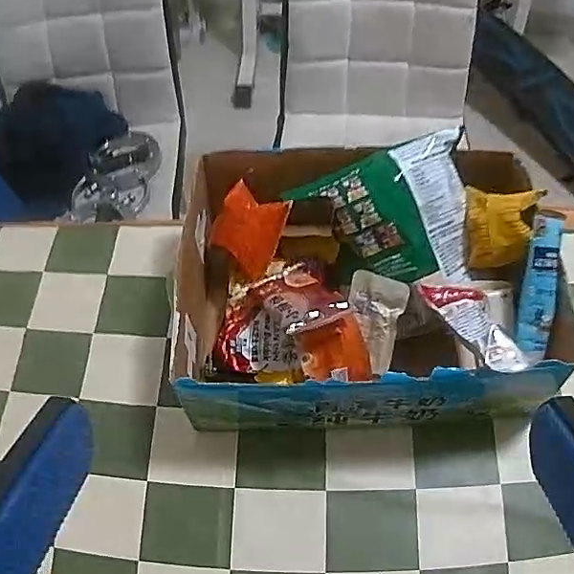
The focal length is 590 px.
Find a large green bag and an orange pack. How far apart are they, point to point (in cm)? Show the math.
Large green bag: pixel (389, 208), depth: about 51.4 cm
Orange pack: pixel (247, 226), depth: about 54.1 cm
Difference across the image: about 12.9 cm
Depth difference = 54.1 - 51.4 = 2.7 cm
Distance = sqrt(difference across the image^2 + depth difference^2) = sqrt(12.9^2 + 2.7^2) = 13.2 cm
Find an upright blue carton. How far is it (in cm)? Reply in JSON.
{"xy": [540, 282], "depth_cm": 48.3}
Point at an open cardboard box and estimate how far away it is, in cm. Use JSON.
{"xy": [361, 407], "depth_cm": 45.9}
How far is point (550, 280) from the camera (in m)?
0.482
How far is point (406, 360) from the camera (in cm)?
54.5
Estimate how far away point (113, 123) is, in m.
1.165
